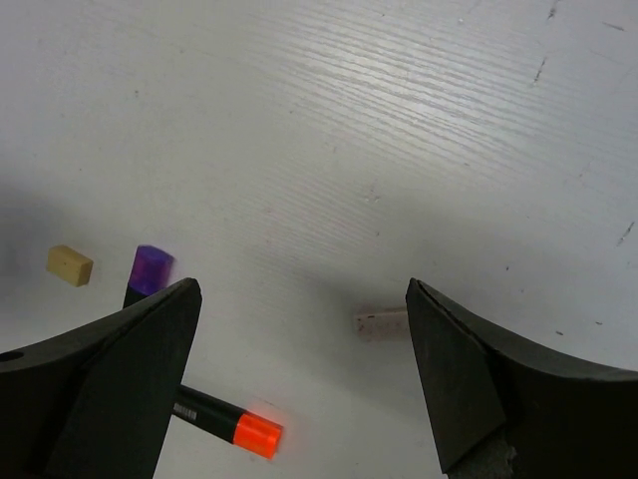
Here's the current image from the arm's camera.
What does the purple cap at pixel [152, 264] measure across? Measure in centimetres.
2.7 cm.

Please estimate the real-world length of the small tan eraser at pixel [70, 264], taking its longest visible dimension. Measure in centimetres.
3.6 cm.

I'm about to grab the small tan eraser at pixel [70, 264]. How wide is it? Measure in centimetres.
2.4 cm.

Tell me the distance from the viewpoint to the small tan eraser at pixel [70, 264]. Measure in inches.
12.2 in.

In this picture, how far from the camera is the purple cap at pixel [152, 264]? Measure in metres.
0.289 m.

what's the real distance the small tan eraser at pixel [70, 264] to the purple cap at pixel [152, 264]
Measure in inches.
3.1 in.

